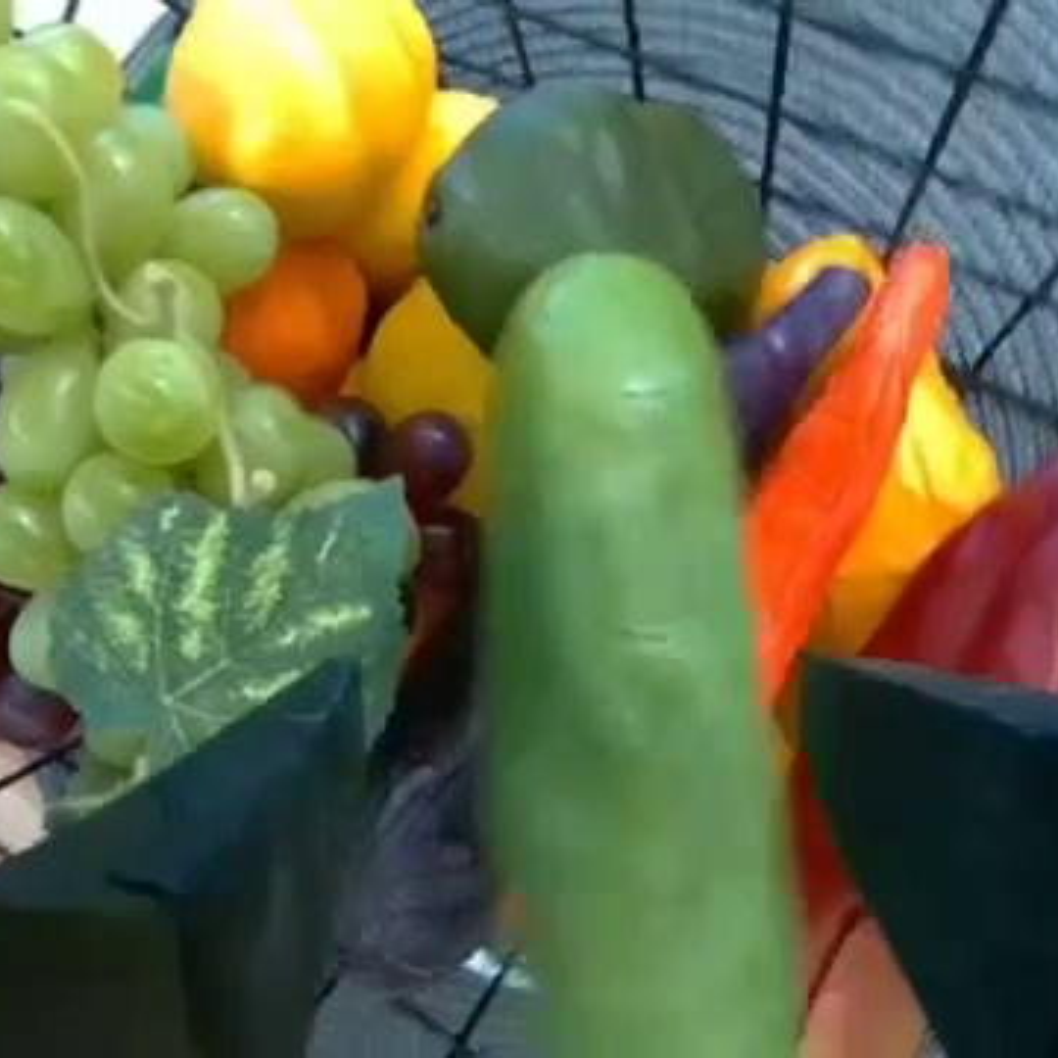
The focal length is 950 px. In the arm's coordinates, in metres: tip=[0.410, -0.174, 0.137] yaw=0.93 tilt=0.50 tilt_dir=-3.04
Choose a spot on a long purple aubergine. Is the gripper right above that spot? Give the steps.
Long purple aubergine: at (777, 354)
Where the gripper would land: (728, 603)
Error right in the image ≈ 0.017 m
Error up in the image ≈ 0.050 m
Image right, in the arm's axes = (cos(yaw), sin(yaw)) = (cos(0.93), sin(0.93)) = (0.598, 0.802)
Image up, in the arm's axes = (-sin(yaw), cos(yaw)) = (-0.802, 0.598)
Move = error right × image right + error up × image up = 0.017 × (0.598, 0.802) + 0.050 × (-0.802, 0.598) = (-0.030, 0.044) m
Goal = tip + move = (0.410, -0.174) + (-0.030, 0.044) = (0.380, -0.130) m
Length of the move = √((-0.030)² + 0.044²) = 0.053 m
Lined up (within 0.02 m)? 0.053 ≥ 0.02, so no
